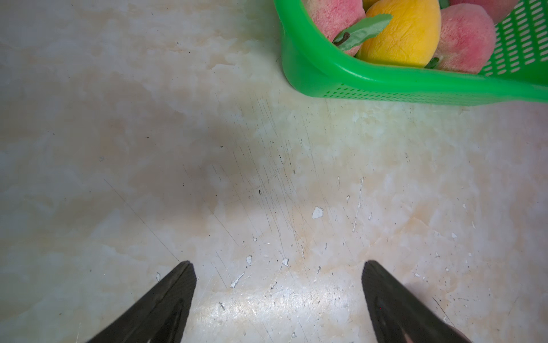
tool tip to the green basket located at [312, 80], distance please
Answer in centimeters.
Close to 13.7 cm.
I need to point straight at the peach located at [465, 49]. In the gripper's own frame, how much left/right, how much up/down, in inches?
It's 7.5 in to the right and 3.9 in up in the gripper's frame.
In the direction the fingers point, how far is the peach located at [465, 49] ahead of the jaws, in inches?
6.2 in ahead.
